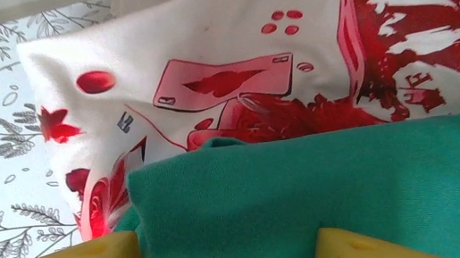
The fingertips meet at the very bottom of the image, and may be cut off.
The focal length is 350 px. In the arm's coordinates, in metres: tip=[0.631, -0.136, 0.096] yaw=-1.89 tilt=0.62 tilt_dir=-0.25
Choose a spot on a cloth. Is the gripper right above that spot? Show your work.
Cloth: at (230, 213)
Where the gripper would land: (227, 245)
Error right in the image ≈ 0.000 m
Error up in the image ≈ 0.009 m
Image right, in the arm's axes = (cos(yaw), sin(yaw)) = (cos(-1.89), sin(-1.89)) = (-0.314, -0.949)
Image up, in the arm's axes = (-sin(yaw), cos(yaw)) = (0.949, -0.314)
Move = error right × image right + error up × image up = 0.000 × (-0.314, -0.949) + 0.009 × (0.949, -0.314) = (0.009, -0.003) m
New position = tip + move = (0.631, -0.136) + (0.009, -0.003) = (0.640, -0.139) m
Distance to move = √(0.009² + (-0.003)²) = 0.009 m
Lined up (within 0.02 m)? 0.009 < 0.02, so yes
